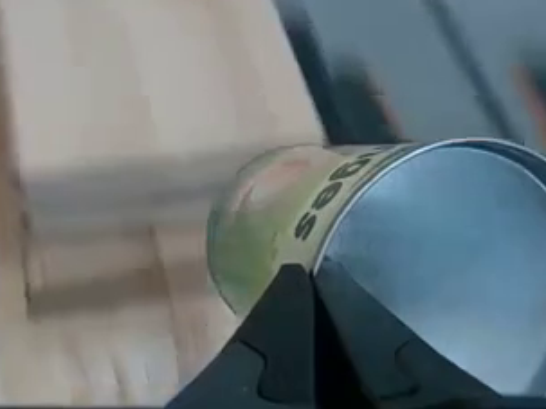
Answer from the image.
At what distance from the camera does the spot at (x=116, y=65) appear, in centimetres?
37.6 cm.
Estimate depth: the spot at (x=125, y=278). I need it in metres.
0.468 m.
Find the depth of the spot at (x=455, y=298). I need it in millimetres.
146 mm.
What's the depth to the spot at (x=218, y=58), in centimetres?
41.3 cm.
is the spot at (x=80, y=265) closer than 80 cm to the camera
Yes.
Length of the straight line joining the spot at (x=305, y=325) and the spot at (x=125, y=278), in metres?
0.411 m.
